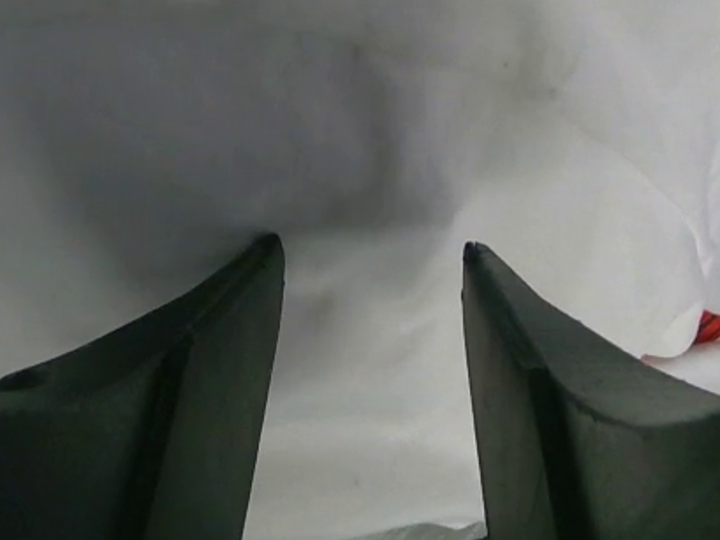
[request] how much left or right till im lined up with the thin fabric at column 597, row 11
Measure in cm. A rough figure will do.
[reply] right 5
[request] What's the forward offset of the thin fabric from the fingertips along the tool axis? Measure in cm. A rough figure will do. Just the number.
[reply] 4
